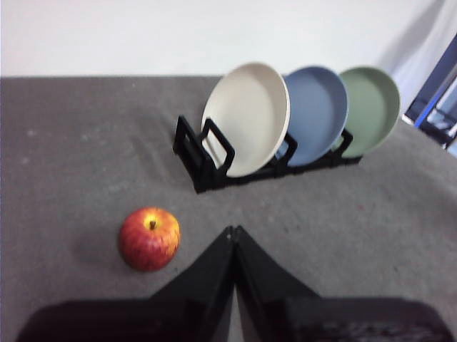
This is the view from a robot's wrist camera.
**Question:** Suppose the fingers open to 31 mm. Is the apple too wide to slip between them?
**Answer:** Yep.

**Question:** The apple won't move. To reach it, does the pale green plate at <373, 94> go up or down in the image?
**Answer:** Down.

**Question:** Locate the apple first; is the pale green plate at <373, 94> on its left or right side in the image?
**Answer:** Right.

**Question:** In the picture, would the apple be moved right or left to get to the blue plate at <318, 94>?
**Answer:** Right.

